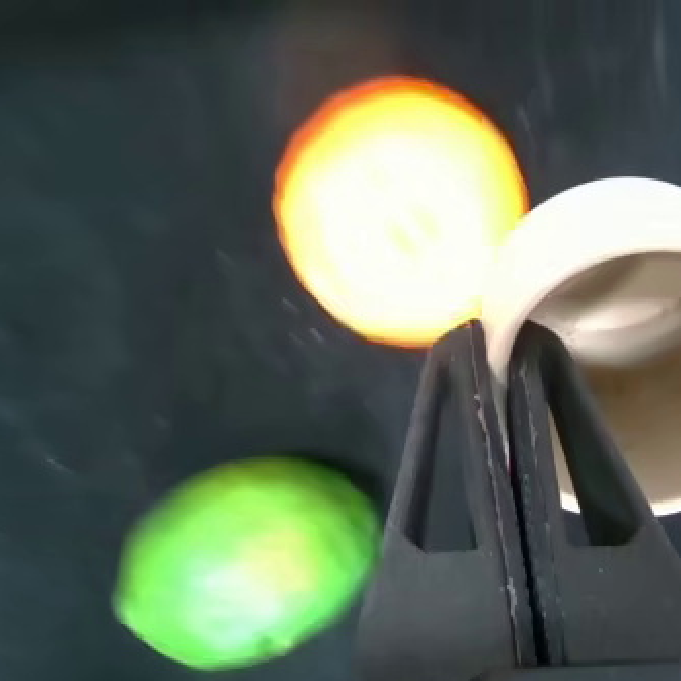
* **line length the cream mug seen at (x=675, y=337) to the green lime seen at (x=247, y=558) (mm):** 134
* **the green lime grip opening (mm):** 78
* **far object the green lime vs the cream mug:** green lime
